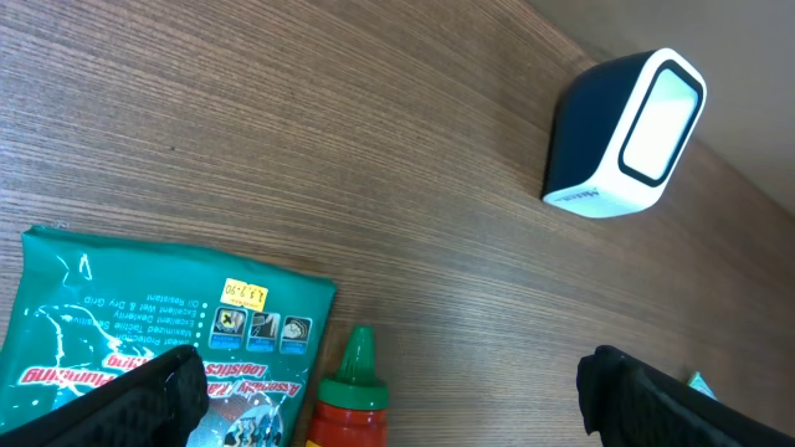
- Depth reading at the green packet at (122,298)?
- Approx. 17.6cm
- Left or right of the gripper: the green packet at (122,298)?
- Left
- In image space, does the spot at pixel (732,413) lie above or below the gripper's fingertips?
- Below
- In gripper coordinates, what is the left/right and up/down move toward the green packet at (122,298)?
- Left: 12.1cm, down: 3.5cm
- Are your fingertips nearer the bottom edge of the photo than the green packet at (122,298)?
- Yes
